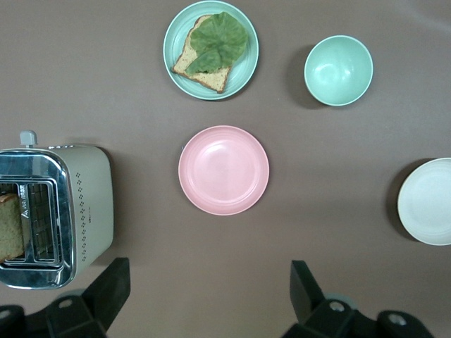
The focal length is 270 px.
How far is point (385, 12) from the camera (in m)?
0.57
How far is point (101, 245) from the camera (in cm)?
57.4
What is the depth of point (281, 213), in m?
0.63
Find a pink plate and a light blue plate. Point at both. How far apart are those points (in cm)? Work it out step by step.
Pink plate: pixel (223, 165), depth ≈ 62.2 cm
Light blue plate: pixel (243, 68), depth ≈ 58.3 cm
Difference across the image ≈ 21.1 cm
Depth difference = 62.2 - 58.3 = 3.9 cm
Straight-line distance = √(difference across the image² + depth difference²) = √(21.1² + 3.9²) = 21.5 cm
